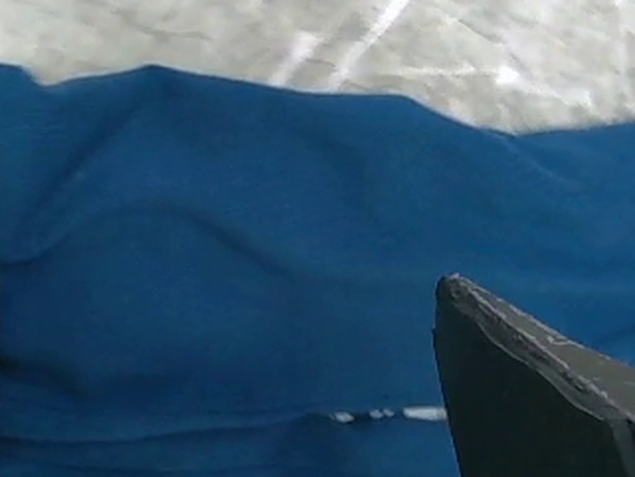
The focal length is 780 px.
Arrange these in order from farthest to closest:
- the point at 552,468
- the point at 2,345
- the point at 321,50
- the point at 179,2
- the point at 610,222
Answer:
the point at 610,222
the point at 321,50
the point at 179,2
the point at 2,345
the point at 552,468

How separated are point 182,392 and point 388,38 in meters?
0.115

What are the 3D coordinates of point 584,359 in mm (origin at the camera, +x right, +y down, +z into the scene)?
(34, 15, 104)

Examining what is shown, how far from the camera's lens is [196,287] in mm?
189

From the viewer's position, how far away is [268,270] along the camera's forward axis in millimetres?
196

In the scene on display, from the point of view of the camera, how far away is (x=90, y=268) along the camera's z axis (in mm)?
176

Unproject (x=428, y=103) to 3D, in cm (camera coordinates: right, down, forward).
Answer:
(3.2, -4.0, 23.3)

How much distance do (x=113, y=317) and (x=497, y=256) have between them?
0.376 feet

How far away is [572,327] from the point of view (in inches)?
9.76

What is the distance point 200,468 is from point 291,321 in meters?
0.044

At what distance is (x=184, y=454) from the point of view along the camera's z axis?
0.197 meters

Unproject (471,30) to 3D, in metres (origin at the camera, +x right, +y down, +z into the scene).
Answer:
(0.047, -0.064, 0.240)

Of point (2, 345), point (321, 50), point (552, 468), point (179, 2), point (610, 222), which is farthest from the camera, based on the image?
point (610, 222)

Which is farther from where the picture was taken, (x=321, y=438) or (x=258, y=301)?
(x=321, y=438)

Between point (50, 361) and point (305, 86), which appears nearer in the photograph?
point (50, 361)

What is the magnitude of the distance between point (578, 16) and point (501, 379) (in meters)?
0.185

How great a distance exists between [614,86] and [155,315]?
0.179m

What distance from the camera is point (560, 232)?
24.3cm

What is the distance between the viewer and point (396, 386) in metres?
0.225

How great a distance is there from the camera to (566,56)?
0.853ft

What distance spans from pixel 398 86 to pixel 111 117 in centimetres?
8.9

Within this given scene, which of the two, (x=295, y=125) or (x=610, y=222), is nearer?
(x=295, y=125)

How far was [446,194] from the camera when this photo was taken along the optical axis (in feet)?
0.718
